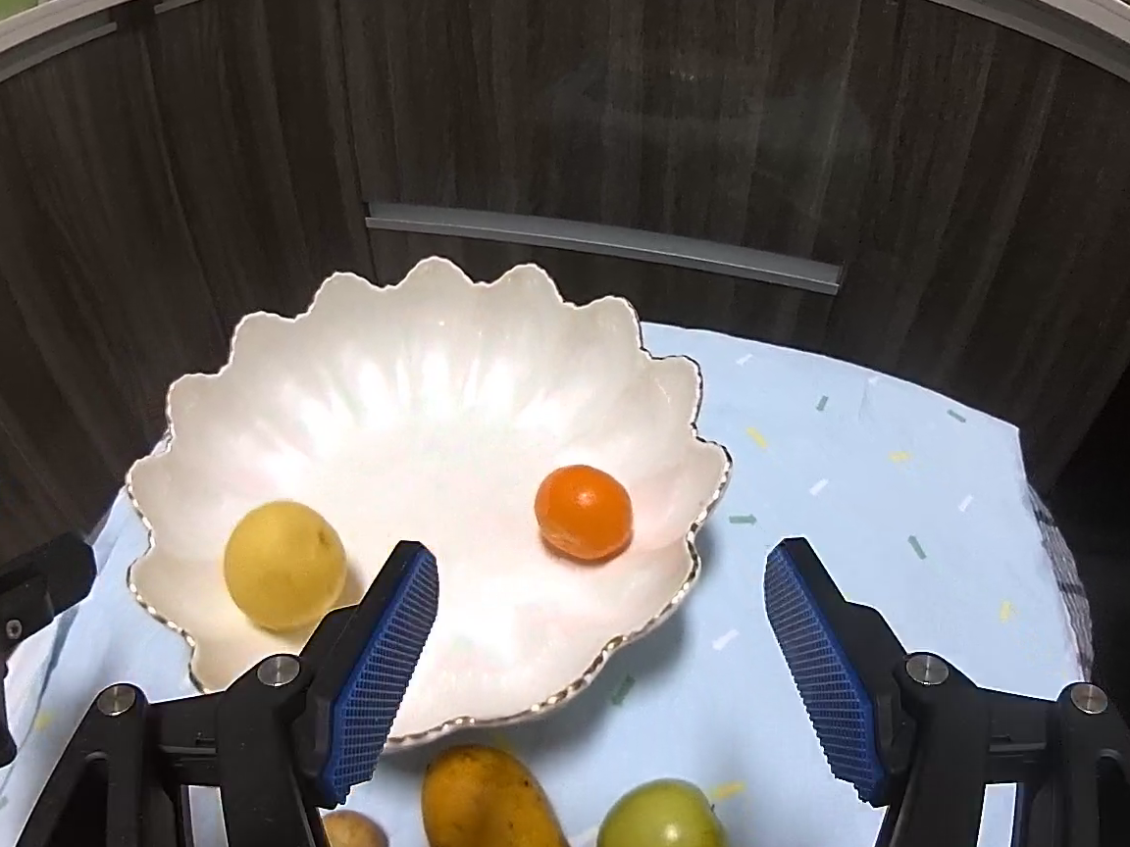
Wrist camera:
gripper aperture needed for the orange at (585, 512) in centimetres? Return JSON. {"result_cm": 4.4}
Please estimate how far the mango at (500, 830) lies from the green apple at (663, 842). Give it in centimetres. Return JSON. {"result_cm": 5.6}
From this vantage point, how far off is the orange at (585, 512) in centimetres? Return JSON. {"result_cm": 26.5}
Which is farther out, the lemon at (284, 565) or the green apple at (663, 842)? Return JSON. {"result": "lemon"}
